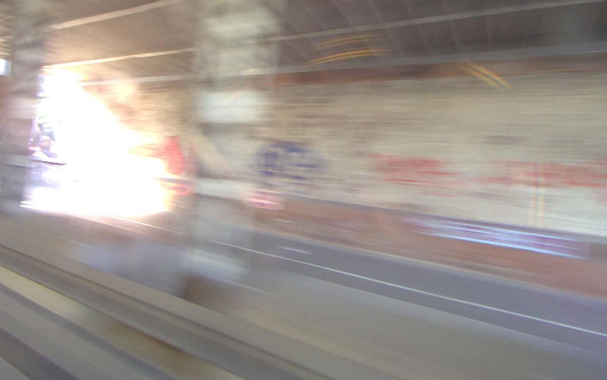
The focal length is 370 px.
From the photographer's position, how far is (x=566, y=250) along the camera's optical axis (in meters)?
6.86

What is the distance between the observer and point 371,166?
8807 millimetres

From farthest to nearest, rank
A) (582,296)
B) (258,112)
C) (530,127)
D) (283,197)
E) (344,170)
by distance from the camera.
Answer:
(258,112), (283,197), (344,170), (530,127), (582,296)

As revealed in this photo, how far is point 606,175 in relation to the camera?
6769mm

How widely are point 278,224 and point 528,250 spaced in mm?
5572

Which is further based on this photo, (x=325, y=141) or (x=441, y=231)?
(x=325, y=141)

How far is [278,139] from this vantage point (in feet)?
33.2

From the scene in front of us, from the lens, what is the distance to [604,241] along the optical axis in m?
6.63

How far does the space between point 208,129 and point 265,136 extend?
7482 mm

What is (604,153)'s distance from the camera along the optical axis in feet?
22.3

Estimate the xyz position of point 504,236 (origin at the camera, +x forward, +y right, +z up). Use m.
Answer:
(7.34, 3.87, -0.87)

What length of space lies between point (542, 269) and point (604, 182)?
179cm

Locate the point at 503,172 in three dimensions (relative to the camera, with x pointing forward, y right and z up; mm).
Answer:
(7513, 3936, 319)

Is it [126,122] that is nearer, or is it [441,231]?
[441,231]

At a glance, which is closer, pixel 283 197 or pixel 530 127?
pixel 530 127

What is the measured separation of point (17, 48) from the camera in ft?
15.0

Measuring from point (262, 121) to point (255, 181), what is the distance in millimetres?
1624

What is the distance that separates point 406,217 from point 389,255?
35.8 inches

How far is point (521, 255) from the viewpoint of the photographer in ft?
23.5

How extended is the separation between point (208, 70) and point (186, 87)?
25 centimetres

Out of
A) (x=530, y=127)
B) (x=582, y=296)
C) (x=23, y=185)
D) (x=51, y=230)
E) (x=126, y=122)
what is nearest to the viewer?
(x=51, y=230)

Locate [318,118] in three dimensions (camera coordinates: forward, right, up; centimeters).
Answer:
(954, 37, 174)

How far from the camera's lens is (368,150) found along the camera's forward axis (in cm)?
886
